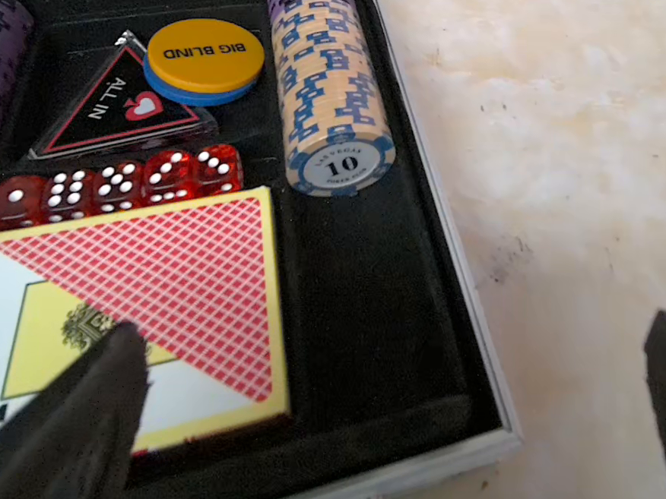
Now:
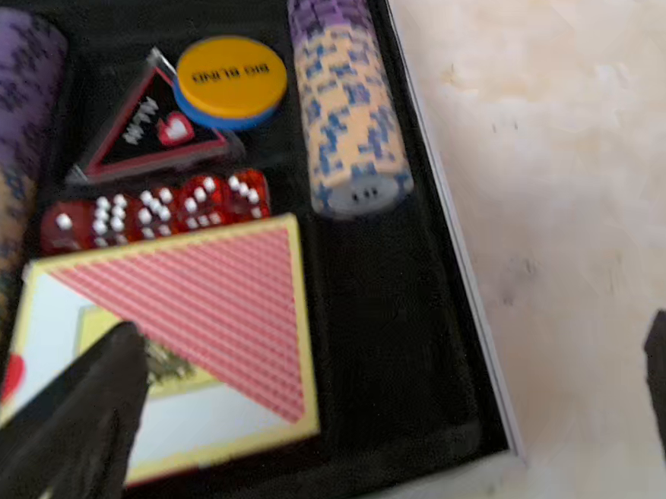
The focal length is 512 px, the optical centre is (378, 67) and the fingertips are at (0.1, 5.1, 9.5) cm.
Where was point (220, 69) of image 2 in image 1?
[193, 47]
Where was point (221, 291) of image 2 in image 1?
[184, 264]
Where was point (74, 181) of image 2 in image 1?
[30, 157]
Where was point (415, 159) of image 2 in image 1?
[398, 131]
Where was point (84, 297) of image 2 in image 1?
[32, 272]
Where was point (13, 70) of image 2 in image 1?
out of view
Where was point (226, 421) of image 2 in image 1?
[183, 400]
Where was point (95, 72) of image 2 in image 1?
[61, 52]
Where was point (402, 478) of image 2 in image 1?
[383, 459]
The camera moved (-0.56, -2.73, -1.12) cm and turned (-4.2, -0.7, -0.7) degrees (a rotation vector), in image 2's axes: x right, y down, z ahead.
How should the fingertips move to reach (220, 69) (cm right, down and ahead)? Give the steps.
Match in image 1: (193, 47)
Lens distortion: small
With the camera's turn undone = (193, 47) rotated by (4.2, 0.7, 0.7) degrees = (199, 7)
Parallax in y = 7 − 69 = -62 px
Pixels from centre = 7 − 67 = -60 px
Depth = (focal length × move down − pixels from centre × move ahead) / parallax = (512 × (-2.73) − (-60) × (-1.12)) / (-62) = (-1397.76 − 67.2) / (-62) = -1464.96 / (-62) = 23.6 cm
Right of the camera = (x − centre x) × depth / focal length = (220 − 378) × 23.6 / 512 = -7.3 cm
Down from the camera = (y − centre y) × depth / focal length = (69 − 67) × 23.6 / 512 = 0.1 cm
Offset = (right, down, depth) − fingertips = (-7.3, 0.1, 23.6) − (0.1, 5.1, 9.5) = (-7.4, -5.0, 14.1) cm
Between the fingers? no
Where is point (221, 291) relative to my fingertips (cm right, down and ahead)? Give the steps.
Match in image 1: (184, 264)
Lens distortion: small
With the camera's turn undone = (184, 264) rotated by (4.2, 0.7, 0.7) degrees = (194, 219)
Parallax in y = 219 − 291 = -72 px
Pixels from centre = 219 − 67 = 152 px
Depth = (focal length × move down − pixels from centre × move ahead) / parallax = (512 × (-2.73) − 152 × (-1.12)) / (-72) = (-1397.76 − (-170.24)) / (-72) = -1227.52 / (-72) = 17.0 cm
Right of the camera ≈ -5.3 cm
Down from the camera ≈ 7.0 cm
Offset = (right, down, depth) − fingertips = (-5.3, 7.0, 17.0) − (0.1, 5.1, 9.5) = (-5.4, 1.9, 7.5) cm
Between the fingers? no
